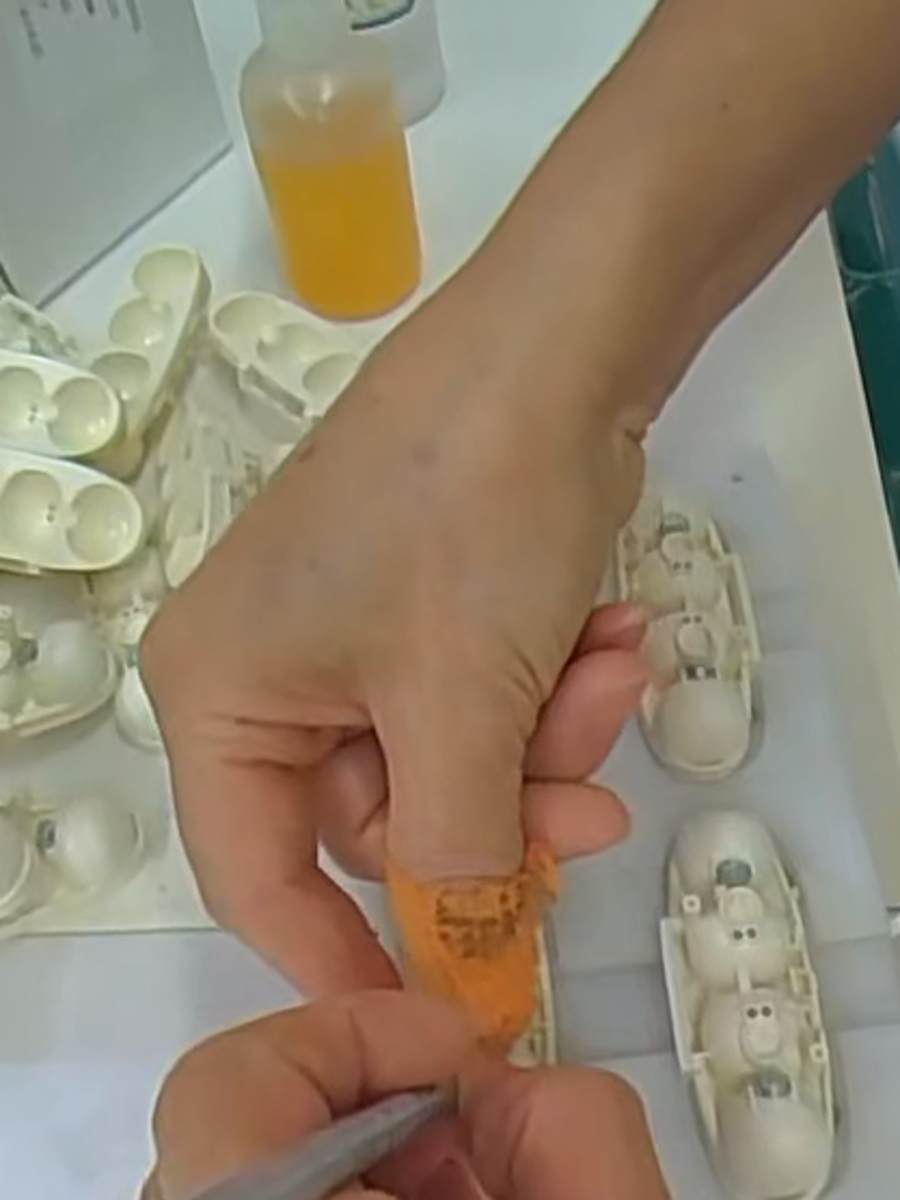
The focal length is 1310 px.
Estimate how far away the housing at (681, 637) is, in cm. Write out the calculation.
Endpoints: (661, 496), (714, 780)
Actual size ~ 5.8 cm
Size in pixels = sqrt((714 - 661)**2 + (780 - 496)**2) = 289 px
Depth = focal length * actual size / size in pixels = 1310 * 5.8 / 289 = 26.3 cm
